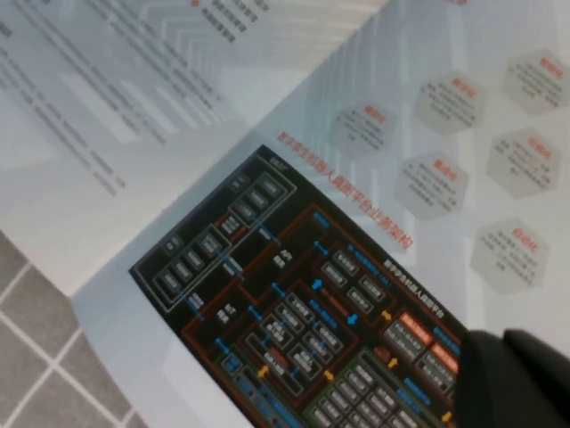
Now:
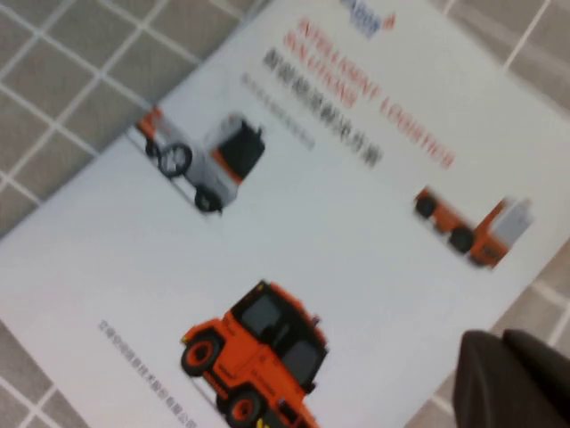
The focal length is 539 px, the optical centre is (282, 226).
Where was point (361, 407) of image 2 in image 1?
out of view
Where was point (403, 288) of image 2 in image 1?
[511, 301]
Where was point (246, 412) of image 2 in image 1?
out of view
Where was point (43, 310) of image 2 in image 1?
[127, 325]
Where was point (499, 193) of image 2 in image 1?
out of view
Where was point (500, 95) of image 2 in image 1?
out of view
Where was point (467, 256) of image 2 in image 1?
out of view
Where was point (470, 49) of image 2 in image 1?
out of view
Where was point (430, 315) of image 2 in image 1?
[544, 332]
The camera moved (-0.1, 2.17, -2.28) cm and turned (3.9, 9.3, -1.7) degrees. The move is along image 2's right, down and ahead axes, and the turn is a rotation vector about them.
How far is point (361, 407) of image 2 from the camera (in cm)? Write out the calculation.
In image 1: out of view, so can't triangulate
Depth by eye ≈ 26.4 cm
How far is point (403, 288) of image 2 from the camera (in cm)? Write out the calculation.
In image 1: (511, 301)
Lens distortion: small
With the camera's turn undone = (511, 301) rotated by (-3.9, -9.3, 1.7) degrees = (413, 339)
Disparity in y = 339 - 288 = 51 px
Pixels from centre = 339 - 226 = 113 px
Depth = (focal length * move down - pixels from centre * move ahead) / disparity = (539 * 2.17 - 113 * (-2.28)) / 51 = (1169.63 - (-257.64)) / 51 = 1427.27 / 51 = 28.0 cm
